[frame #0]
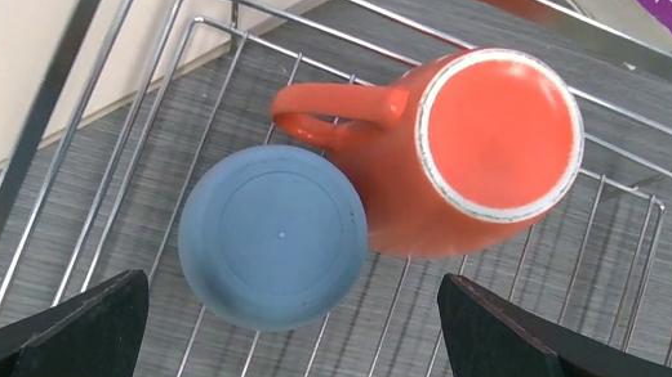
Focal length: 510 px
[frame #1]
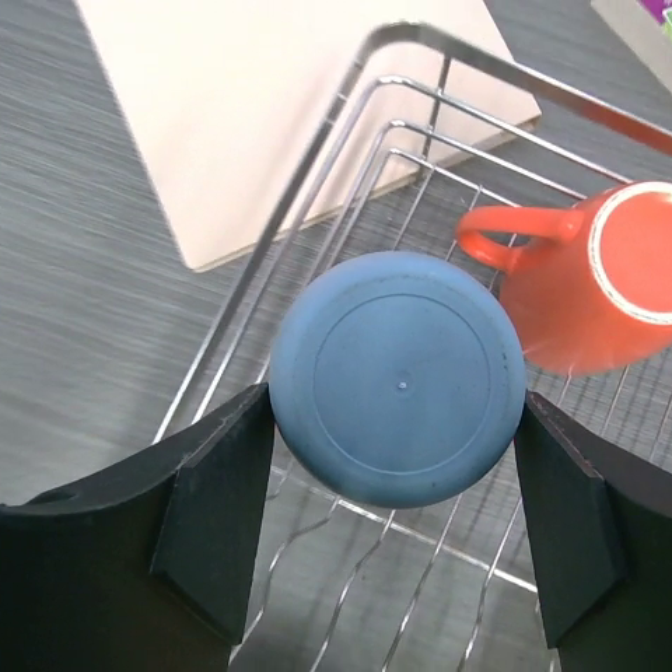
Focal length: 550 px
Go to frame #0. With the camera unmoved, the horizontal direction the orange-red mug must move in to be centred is left.
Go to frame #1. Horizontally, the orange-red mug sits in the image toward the right.
